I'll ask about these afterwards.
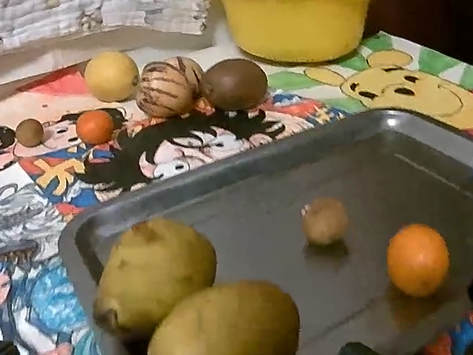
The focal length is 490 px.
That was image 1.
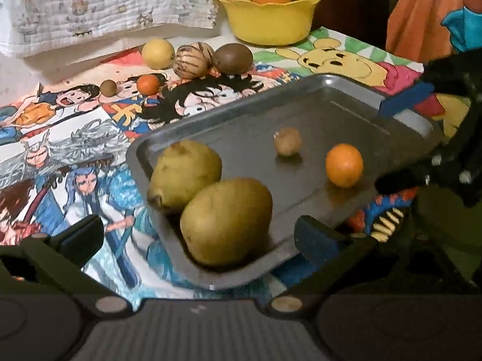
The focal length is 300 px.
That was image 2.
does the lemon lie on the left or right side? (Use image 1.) Left
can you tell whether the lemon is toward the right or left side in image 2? Left
